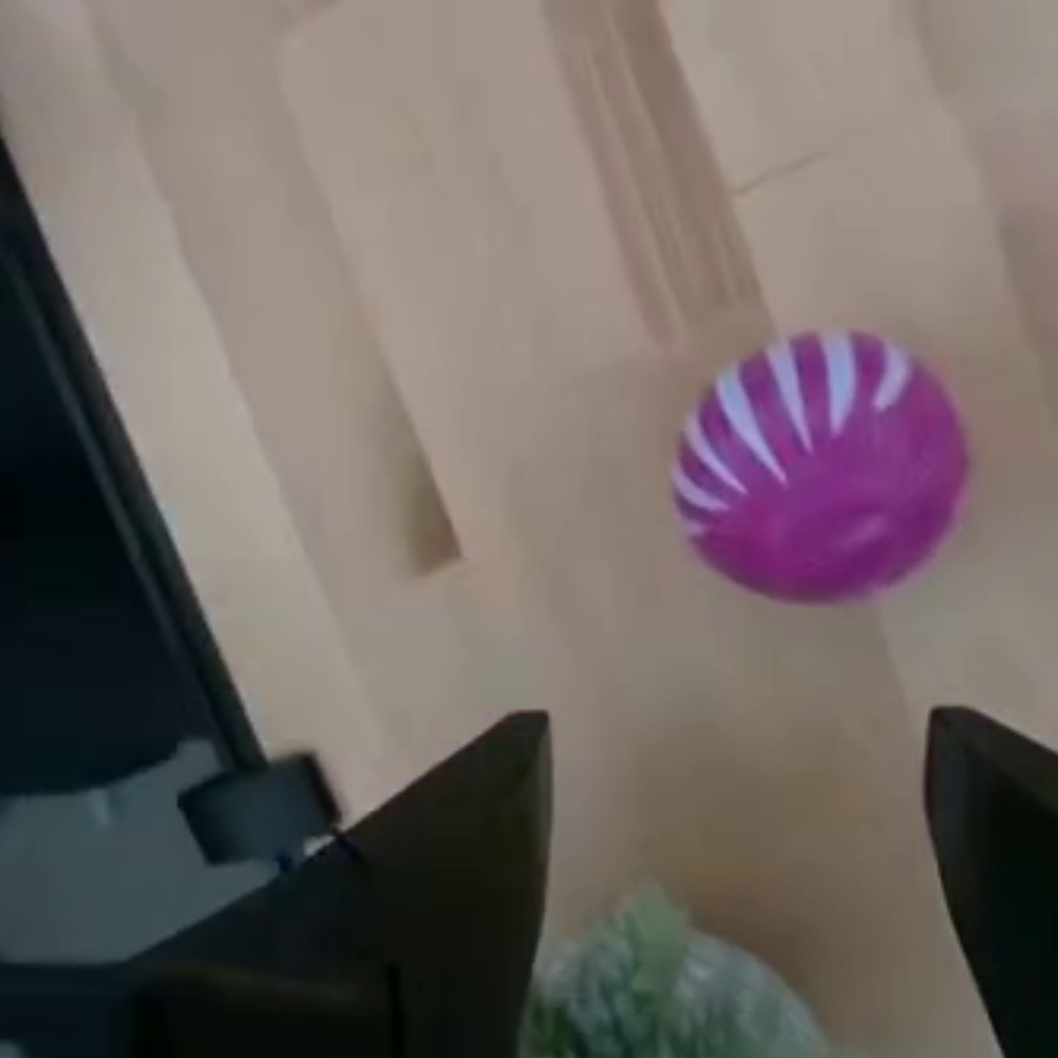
Could you tell me whether the small pink produce ball would fit into a gap 7.9 centimeters wide?
A. No
B. Yes
B.
distance from camera to the small pink produce ball?
A. 3.8 centimeters
B. 37.0 centimeters
C. 17.3 centimeters
D. 8.1 centimeters
C.
